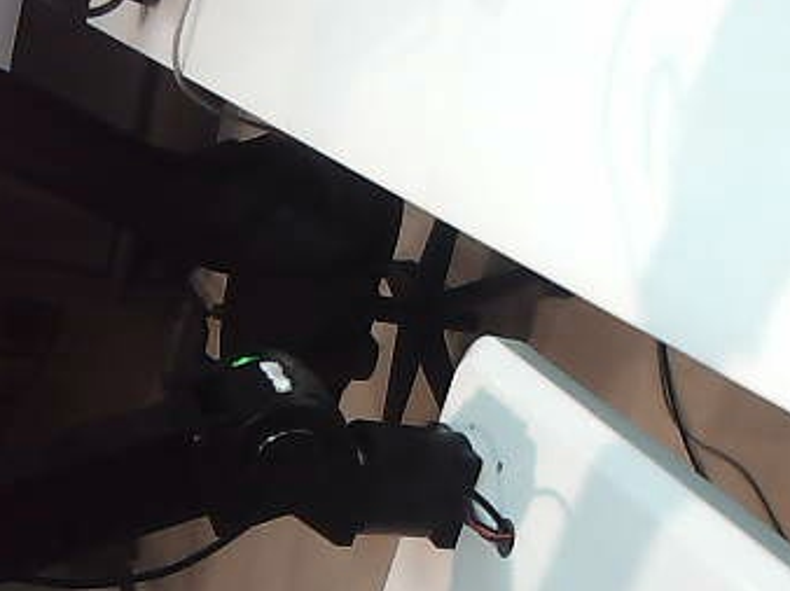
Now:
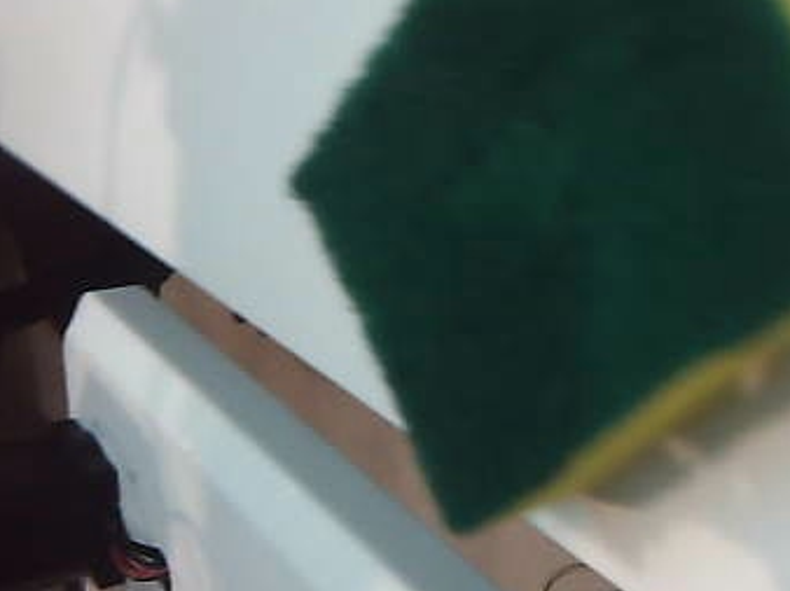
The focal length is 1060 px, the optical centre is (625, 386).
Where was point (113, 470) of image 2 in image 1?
[480, 460]
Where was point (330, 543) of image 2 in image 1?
[699, 510]
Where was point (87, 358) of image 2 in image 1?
[482, 378]
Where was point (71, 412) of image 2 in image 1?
[442, 417]
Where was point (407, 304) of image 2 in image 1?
out of view
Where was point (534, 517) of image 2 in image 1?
out of view
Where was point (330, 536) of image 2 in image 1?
[699, 506]
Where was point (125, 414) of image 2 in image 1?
[511, 420]
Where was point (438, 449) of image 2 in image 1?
out of view
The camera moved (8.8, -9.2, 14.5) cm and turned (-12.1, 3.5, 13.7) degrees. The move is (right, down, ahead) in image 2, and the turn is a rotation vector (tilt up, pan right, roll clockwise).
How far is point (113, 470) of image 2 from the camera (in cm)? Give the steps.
In image 1: (480, 460)
Lens distortion: small
Without the rotation = (480, 460) rotated by (12.1, -3.5, -13.7) degrees = (408, 278)
Shift in x = 408 - 113 = 295 px
Pixels from centre = 408 - 625 = -217 px
Depth = (focal length * move right - pixels from centre * move ahead) / shift = (1060 * 8.8 - (-217) * 14.5) / 295 = (9328 - (-3146.5)) / 295 = 12474.5 / 295 = 42.3 cm
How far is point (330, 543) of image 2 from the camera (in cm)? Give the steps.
In image 1: (699, 510)
Lens distortion: small
Without the rotation = (699, 510) rotated by (12.1, -3.5, -13.7) degrees = (635, 274)
Shift in x = 635 - 330 = 305 px
Pixels from centre = 635 - 625 = 10 px
Depth = (focal length * move right - pixels from centre * move ahead) / shift = (1060 * 8.8 - 10 * 14.5) / 305 = (9328 - 145) / 305 = 9183 / 305 = 30.1 cm
